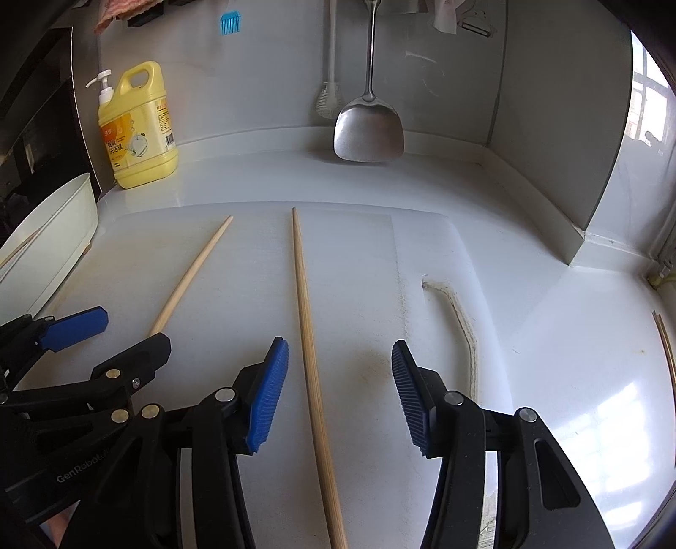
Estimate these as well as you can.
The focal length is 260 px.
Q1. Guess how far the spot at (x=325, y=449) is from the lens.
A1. 9.6 cm

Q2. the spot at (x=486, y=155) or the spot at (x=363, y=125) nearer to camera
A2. the spot at (x=363, y=125)

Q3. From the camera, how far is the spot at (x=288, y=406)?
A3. 10.8 cm

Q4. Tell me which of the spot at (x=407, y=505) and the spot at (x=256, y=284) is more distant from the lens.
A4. the spot at (x=256, y=284)

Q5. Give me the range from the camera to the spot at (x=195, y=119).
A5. 33.0 cm

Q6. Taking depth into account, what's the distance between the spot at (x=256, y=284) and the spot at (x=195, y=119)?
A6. 39.2 cm

